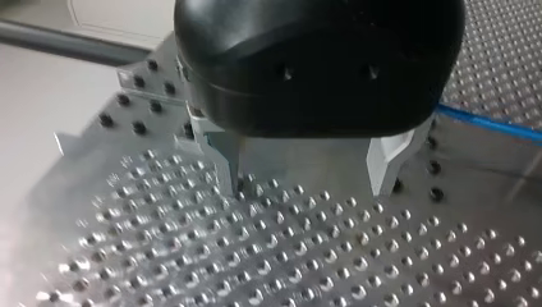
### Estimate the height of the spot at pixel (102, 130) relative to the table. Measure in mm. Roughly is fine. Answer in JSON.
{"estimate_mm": 0}

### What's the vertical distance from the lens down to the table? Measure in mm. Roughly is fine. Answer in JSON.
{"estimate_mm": 221}

